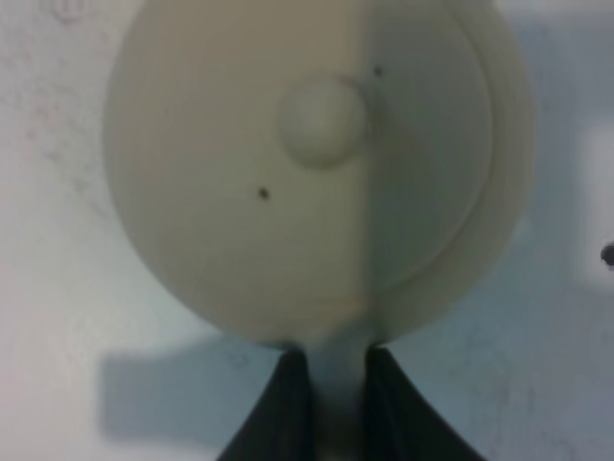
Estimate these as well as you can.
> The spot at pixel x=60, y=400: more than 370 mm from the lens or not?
No.
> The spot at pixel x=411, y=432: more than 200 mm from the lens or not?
No.
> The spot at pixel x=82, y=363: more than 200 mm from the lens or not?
No.
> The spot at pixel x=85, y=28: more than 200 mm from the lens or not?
No.
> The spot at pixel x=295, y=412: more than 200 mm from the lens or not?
No.
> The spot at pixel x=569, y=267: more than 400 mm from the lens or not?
No.
